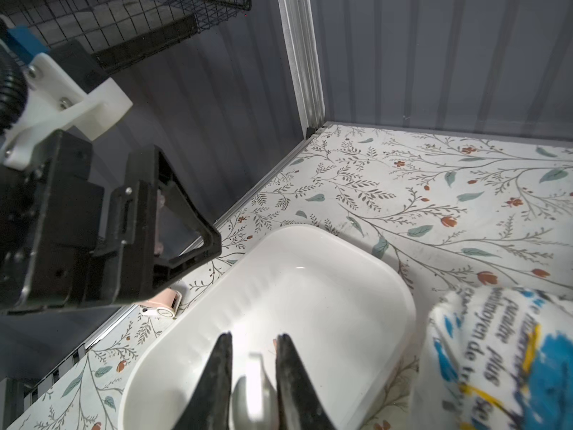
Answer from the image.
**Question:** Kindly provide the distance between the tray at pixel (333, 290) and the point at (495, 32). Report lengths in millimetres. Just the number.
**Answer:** 392

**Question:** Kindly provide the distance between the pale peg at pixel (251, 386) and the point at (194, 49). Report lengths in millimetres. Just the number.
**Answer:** 442

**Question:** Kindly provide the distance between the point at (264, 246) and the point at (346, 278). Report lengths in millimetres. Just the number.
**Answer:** 92

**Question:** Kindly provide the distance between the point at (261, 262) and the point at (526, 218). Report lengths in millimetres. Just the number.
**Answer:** 299

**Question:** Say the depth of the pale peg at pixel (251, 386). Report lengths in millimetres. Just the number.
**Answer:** 66

